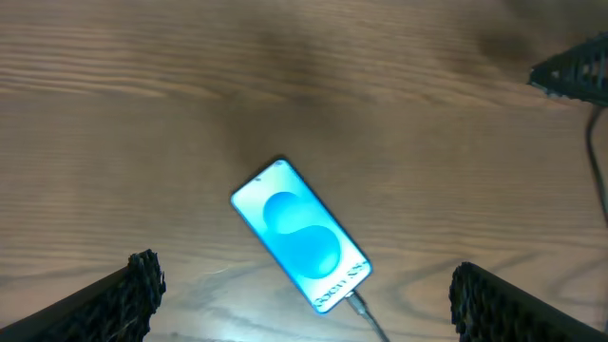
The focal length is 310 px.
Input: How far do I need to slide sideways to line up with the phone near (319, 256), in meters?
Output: 0.014 m to the right
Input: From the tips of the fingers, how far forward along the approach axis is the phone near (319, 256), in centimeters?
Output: approximately 18.0 cm
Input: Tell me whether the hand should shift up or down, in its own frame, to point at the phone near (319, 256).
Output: down
